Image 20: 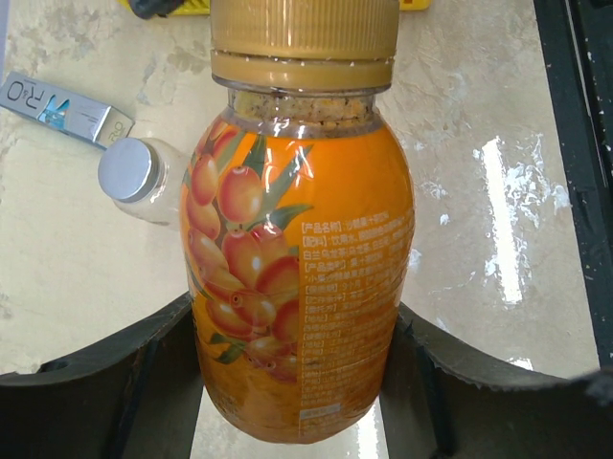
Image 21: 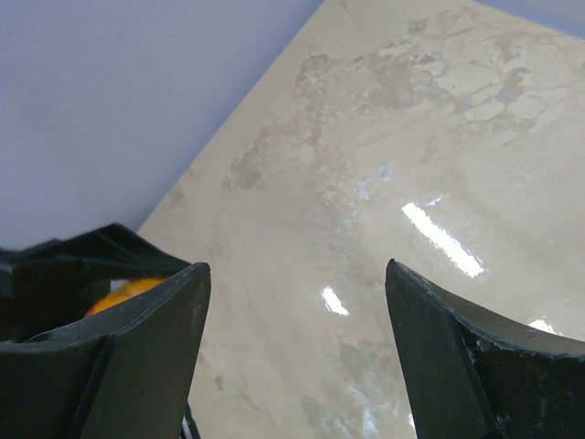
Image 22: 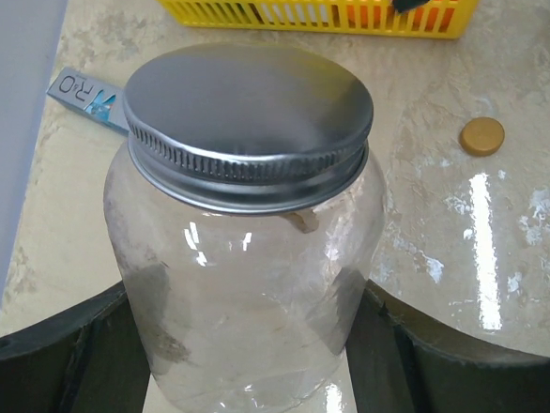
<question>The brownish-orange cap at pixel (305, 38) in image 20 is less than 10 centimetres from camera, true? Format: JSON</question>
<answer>{"value": true}</answer>
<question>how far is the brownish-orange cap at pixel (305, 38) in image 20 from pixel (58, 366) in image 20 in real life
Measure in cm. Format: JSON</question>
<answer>{"value_cm": 7.9}</answer>
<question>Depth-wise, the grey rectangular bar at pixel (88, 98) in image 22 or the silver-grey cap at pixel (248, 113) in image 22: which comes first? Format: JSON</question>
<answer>{"value": "silver-grey cap"}</answer>
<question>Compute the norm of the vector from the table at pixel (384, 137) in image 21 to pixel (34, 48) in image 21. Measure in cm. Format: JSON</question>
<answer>{"value_cm": 52.3}</answer>
